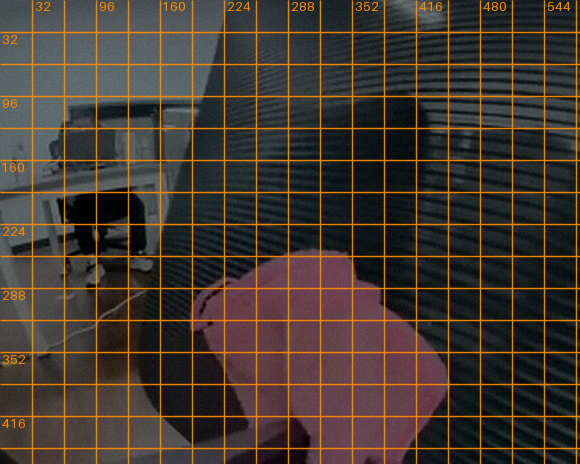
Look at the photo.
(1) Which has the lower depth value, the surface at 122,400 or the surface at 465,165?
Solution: The surface at 465,165
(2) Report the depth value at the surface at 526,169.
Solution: 7.4 centimeters
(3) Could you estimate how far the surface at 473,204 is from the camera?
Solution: 8.4 centimeters
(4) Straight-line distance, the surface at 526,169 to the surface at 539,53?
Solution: 4.3 centimeters
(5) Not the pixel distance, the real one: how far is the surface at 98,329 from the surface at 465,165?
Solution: 170.8 centimeters
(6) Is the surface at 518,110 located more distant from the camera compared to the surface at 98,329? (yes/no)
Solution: No
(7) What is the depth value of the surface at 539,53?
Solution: 7.3 centimeters
